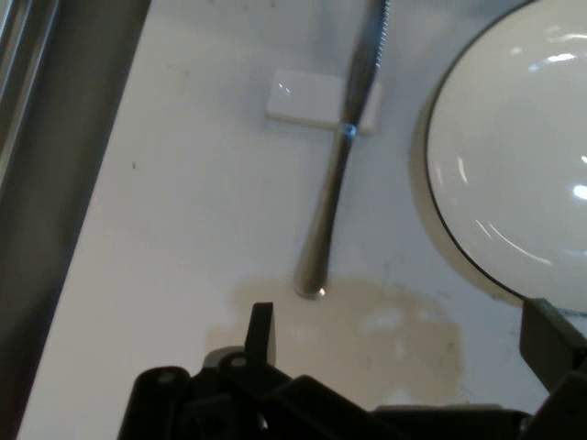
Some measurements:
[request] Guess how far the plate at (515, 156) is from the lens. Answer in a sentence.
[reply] Measured from the camera, the plate at (515, 156) is 34.4 centimeters away.
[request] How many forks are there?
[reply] None
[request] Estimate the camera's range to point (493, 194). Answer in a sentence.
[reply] Point (493, 194) is at a depth of 34.2 centimeters.
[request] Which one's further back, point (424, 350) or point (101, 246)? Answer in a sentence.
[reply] Between point (424, 350) and point (101, 246), the greater distance from the camera belongs to point (101, 246).
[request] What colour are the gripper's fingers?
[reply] Black
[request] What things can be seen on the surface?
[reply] A knife, a knife rest and a plate
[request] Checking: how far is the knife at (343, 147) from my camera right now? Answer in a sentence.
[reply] Measured from the camera, the knife at (343, 147) is 37.1 centimeters away.
